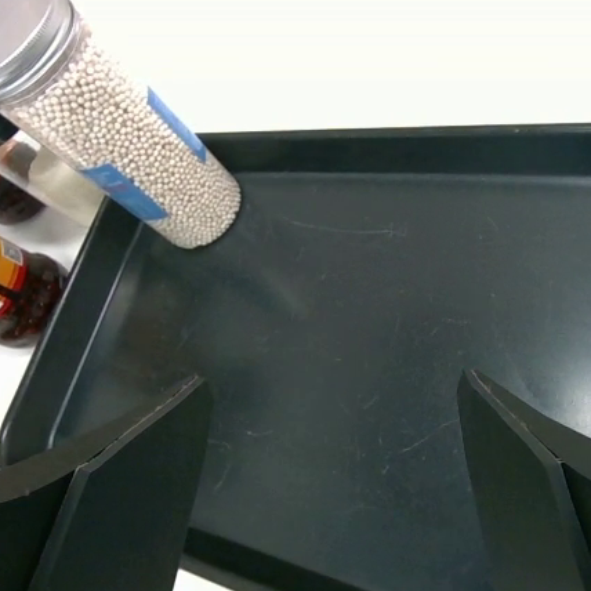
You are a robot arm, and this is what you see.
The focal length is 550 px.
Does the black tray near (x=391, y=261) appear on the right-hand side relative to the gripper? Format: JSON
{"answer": true}
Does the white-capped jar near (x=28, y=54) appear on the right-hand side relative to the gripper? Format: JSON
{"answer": false}
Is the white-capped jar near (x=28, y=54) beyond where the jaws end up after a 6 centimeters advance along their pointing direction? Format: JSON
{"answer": true}
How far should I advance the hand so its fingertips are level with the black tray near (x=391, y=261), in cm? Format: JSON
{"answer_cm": 12.9}
